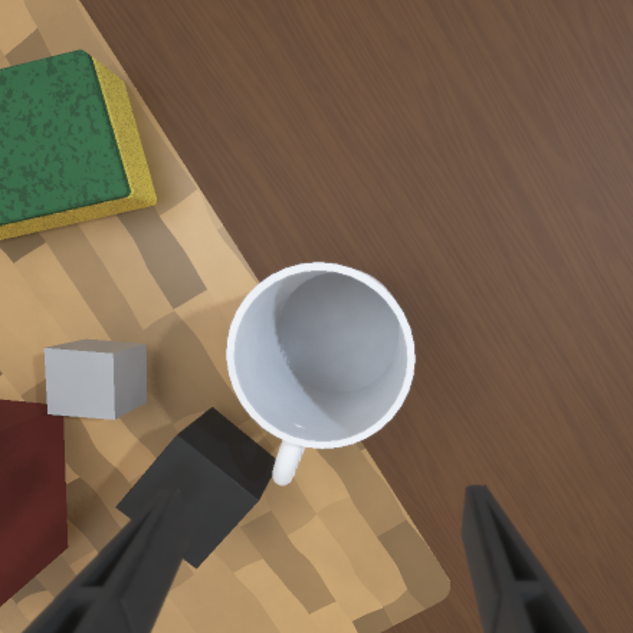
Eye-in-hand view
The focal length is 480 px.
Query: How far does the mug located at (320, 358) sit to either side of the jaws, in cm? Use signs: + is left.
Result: +2.0
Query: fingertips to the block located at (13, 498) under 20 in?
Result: Yes.
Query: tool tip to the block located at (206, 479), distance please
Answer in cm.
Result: 16.8
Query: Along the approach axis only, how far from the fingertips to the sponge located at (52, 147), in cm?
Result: 18.4
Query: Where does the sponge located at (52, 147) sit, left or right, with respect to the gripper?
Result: left
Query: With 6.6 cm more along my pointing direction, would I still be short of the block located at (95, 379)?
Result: Yes.
